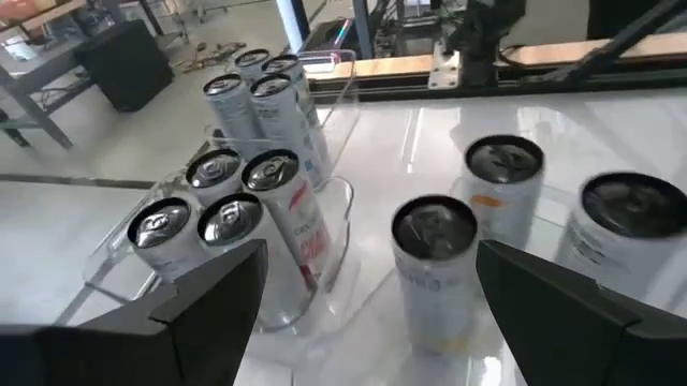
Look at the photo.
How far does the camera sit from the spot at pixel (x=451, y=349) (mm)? 288mm
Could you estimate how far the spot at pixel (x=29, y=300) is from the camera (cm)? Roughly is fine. 182cm
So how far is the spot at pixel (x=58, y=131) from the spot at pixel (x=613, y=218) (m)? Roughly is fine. 4.05m
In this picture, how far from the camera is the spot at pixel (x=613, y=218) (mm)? 202mm
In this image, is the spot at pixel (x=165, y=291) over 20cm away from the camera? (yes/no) No
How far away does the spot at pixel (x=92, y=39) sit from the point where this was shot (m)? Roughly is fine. 3.16m
